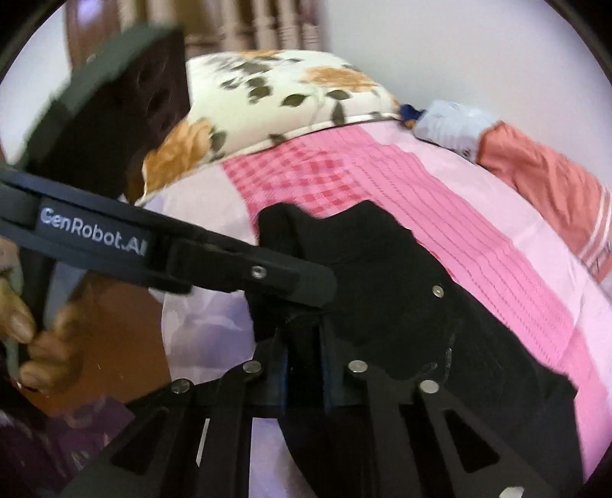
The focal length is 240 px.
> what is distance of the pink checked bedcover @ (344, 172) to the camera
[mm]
Approx. 337 mm.
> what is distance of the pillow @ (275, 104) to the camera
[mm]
Approx. 397 mm.
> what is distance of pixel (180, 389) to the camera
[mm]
Approx. 63 mm.
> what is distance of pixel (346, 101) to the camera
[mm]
Approx. 413 mm.
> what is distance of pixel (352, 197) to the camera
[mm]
Approx. 305 mm.
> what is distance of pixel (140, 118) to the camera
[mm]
Approx. 83 mm.
